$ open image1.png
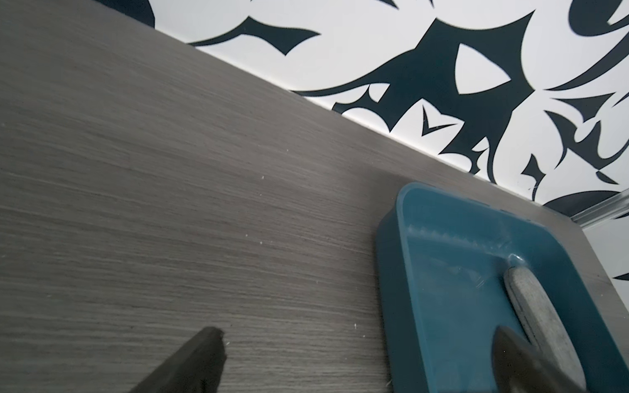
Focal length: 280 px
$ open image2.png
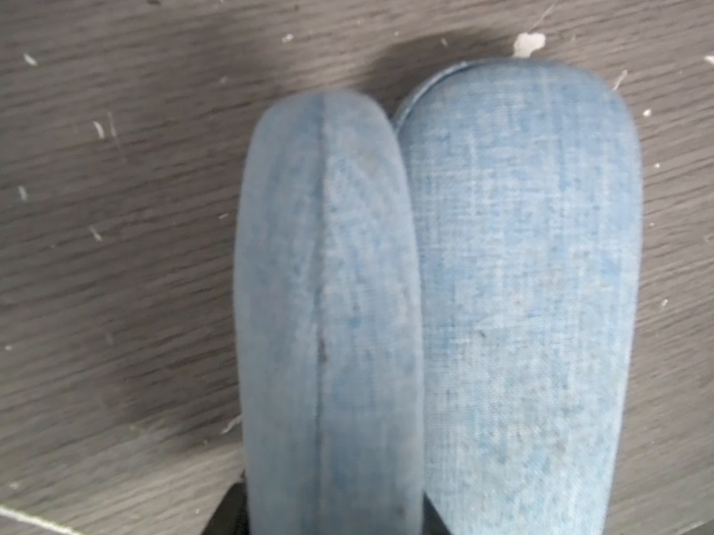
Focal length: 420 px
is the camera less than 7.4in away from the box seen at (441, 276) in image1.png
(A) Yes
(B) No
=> (B)
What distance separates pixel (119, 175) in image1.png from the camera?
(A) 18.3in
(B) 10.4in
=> (B)
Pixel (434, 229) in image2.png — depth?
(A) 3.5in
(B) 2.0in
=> (A)
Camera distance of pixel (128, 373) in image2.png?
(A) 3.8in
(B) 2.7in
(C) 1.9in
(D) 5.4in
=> (A)
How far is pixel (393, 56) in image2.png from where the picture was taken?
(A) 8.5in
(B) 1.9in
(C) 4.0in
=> (C)
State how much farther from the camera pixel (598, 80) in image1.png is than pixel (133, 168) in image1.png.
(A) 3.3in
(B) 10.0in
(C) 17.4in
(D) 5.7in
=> (D)
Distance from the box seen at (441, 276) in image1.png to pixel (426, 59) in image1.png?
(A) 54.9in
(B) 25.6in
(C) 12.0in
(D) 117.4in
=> (C)
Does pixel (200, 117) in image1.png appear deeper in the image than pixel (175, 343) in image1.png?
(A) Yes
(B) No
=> (A)
